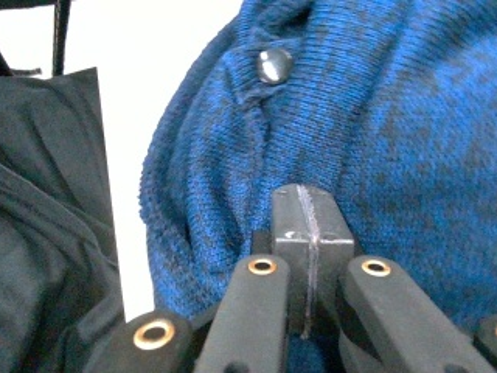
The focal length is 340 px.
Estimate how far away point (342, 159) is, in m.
0.122
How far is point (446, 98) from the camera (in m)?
0.109
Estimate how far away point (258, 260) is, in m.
0.072
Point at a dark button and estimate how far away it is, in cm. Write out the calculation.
Location: (275, 66)
Opposite edges: (274, 48), (274, 84)
Size in the image = 84 - 48 = 36 px
Actual size ≈ 1.5 cm
Depth = focal length × actual size / size in the image = 340 × 1.5 / 36 = 14.2 cm
